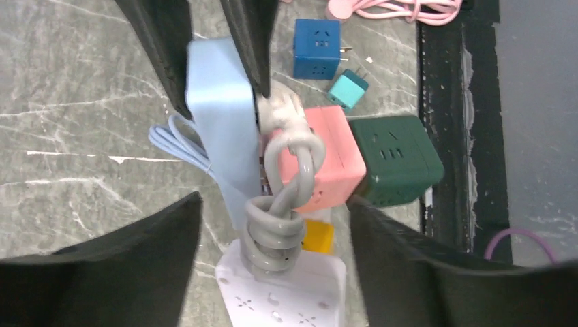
Query: If grasping right here misses the blue cube socket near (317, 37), should the retry be further to the left or right in the camera view?
Result: right
Query: Would you agree or disagree with calling it a mistake to say the teal plug is right of the gripper from the camera's view?
Result: disagree
Query: Which fits the blank to make this true, closer to or farther from: 'the teal plug is ___ the camera than the pink power strip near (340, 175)'?
Result: farther from
